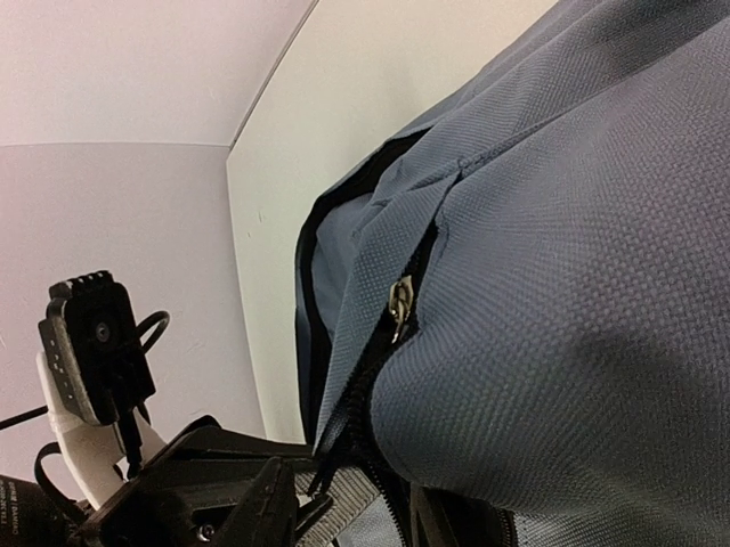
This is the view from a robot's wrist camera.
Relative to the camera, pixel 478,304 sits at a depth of 7.6 cm.
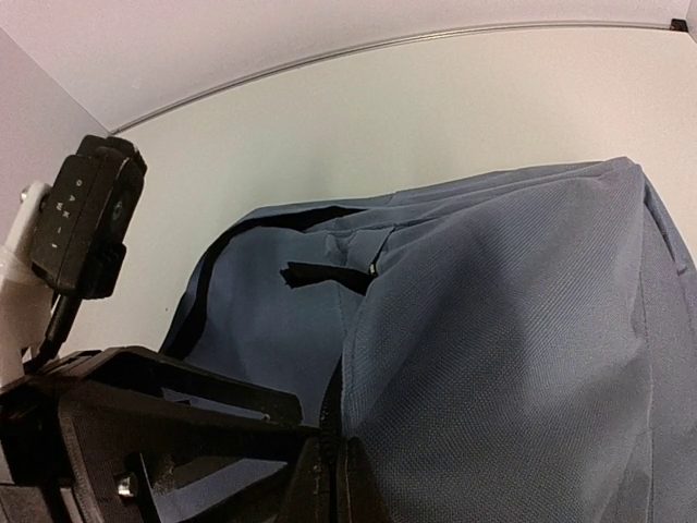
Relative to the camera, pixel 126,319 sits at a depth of 42.4 cm.
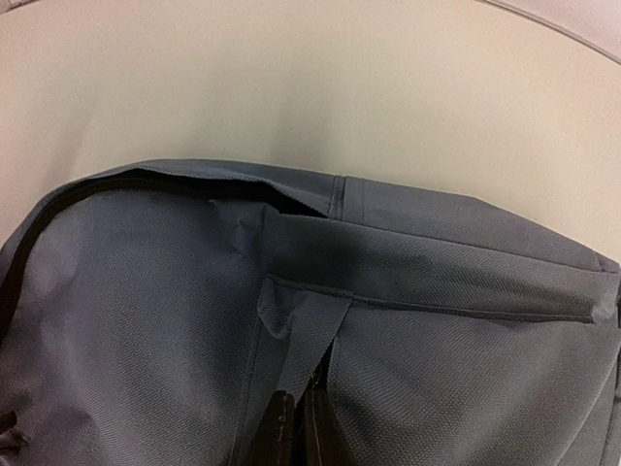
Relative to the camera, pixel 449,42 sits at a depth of 28.5 cm.
